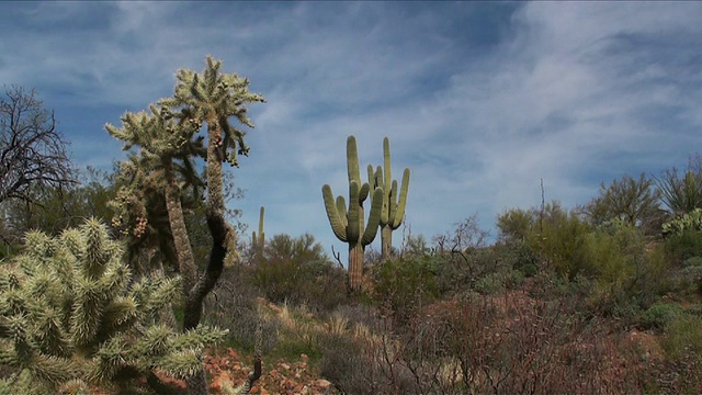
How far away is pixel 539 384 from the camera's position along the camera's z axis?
16.7 feet

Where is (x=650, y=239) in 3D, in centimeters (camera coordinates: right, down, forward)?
(1093, 154, 2259)

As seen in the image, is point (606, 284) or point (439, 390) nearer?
point (439, 390)

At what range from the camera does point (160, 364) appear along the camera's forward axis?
209 inches

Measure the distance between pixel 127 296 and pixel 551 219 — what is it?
732 inches

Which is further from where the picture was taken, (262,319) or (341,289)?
(341,289)

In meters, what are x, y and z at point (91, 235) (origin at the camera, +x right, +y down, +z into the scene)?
(-2.20, 0.32, 5.27)

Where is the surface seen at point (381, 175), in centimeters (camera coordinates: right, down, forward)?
(112, -83, 2300)

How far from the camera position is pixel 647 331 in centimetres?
1267

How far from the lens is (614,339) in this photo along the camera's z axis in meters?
7.99

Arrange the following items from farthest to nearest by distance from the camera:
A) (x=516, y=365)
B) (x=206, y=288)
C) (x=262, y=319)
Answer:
1. (x=262, y=319)
2. (x=206, y=288)
3. (x=516, y=365)

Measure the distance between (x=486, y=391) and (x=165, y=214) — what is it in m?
5.16

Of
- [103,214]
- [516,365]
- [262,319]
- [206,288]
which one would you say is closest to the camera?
[516,365]

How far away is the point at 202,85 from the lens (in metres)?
7.31

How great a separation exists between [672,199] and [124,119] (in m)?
23.8

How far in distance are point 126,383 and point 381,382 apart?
9.52 feet

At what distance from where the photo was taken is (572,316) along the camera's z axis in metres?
7.82

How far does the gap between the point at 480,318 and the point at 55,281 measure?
12.9ft

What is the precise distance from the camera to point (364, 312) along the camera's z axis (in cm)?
1320

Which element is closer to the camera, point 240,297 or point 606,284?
point 240,297

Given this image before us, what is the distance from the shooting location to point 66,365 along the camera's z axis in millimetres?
5195

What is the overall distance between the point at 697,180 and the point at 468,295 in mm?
21926

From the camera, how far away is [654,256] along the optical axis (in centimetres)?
1579
